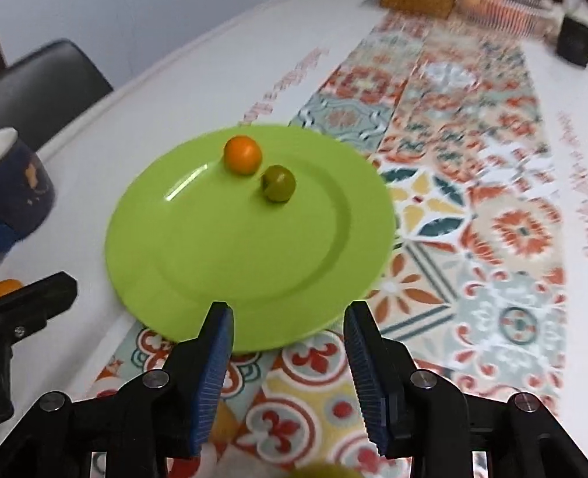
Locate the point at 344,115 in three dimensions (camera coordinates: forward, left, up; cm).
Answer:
(37.5, -5.6, 13.4)

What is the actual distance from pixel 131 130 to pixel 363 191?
11.27 inches

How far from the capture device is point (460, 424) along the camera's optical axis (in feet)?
0.208

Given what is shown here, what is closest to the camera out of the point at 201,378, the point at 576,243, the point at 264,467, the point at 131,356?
the point at 201,378

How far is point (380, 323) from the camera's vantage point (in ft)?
0.730

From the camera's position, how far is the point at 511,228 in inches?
10.37

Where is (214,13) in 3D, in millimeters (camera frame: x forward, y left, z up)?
(1191, 313, 883)

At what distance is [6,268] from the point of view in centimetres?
26.0

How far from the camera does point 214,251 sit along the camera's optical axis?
0.259 metres

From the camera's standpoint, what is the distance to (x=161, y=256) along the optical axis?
0.838 feet

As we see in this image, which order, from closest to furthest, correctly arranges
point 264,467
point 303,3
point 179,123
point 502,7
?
point 264,467, point 179,123, point 502,7, point 303,3

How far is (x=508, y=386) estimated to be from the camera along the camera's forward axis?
0.609 ft

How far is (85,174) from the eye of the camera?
0.338m

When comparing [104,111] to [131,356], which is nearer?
[131,356]

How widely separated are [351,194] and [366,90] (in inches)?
8.07

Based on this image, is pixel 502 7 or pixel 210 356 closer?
pixel 210 356

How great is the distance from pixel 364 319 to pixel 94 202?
0.984 ft

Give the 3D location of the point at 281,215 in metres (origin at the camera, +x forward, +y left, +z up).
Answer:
(0.278, 0.010, 0.018)

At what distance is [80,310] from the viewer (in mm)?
234

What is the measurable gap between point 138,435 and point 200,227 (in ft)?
0.736

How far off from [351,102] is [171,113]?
0.710 feet

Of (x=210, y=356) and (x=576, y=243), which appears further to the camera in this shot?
(x=576, y=243)

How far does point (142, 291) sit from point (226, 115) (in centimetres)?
24.0
